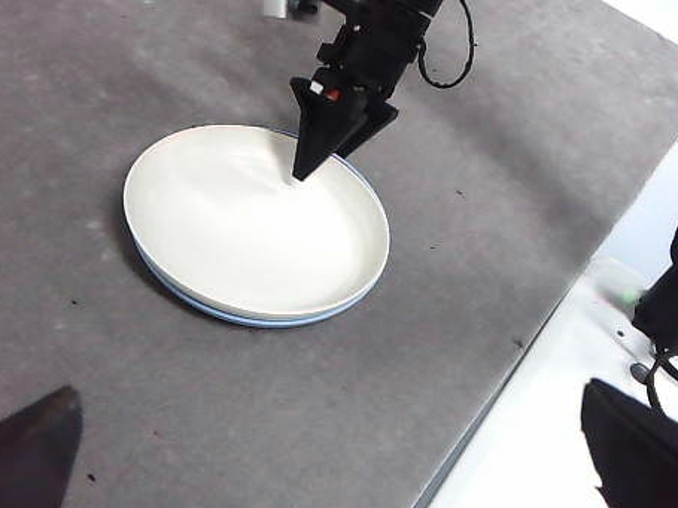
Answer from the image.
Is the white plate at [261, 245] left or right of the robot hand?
Left.
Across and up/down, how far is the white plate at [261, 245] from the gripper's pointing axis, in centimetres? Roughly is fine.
Left 6 centimeters; down 12 centimeters.
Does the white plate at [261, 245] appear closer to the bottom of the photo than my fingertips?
No.
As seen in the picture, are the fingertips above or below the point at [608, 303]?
Below.
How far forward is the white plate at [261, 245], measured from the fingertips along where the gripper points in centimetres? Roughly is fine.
Roughly 38 centimeters.
